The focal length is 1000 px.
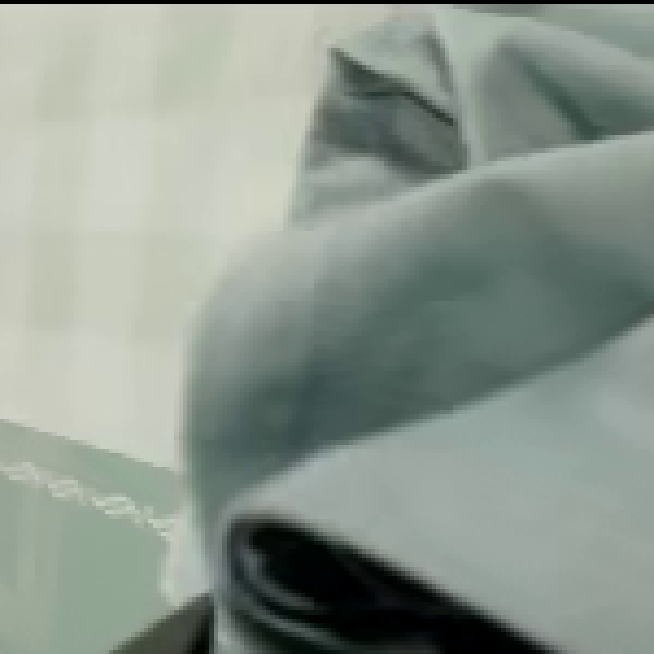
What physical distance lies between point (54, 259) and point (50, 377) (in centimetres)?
4.7

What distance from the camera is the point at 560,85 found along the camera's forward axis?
0.231m

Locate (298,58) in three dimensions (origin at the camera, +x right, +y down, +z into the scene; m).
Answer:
(-0.008, -0.078, 0.300)

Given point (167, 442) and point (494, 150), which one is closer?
point (494, 150)

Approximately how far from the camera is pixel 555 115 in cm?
23.3

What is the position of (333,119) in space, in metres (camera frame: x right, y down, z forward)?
(0.002, -0.056, 0.281)

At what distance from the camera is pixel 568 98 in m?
0.230

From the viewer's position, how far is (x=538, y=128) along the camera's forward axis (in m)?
0.233

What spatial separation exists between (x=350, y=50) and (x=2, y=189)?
0.217 meters

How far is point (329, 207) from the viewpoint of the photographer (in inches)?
10.98

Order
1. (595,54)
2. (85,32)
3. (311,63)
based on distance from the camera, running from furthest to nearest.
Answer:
(85,32) → (311,63) → (595,54)

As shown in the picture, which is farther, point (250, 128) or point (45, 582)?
point (45, 582)

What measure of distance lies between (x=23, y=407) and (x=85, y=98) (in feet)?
0.418

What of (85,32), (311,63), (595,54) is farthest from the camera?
(85,32)

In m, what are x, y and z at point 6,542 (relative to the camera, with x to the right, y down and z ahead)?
(-0.138, 0.093, 0.421)

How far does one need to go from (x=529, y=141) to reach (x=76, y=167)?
0.214 metres

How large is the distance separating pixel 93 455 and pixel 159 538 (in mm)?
52

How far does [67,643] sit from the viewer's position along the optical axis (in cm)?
38.0

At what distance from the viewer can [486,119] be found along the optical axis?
238mm

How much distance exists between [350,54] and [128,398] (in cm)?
14.9

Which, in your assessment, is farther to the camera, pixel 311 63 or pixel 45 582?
pixel 45 582

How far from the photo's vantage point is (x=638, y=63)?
8.72 inches

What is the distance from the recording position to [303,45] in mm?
299
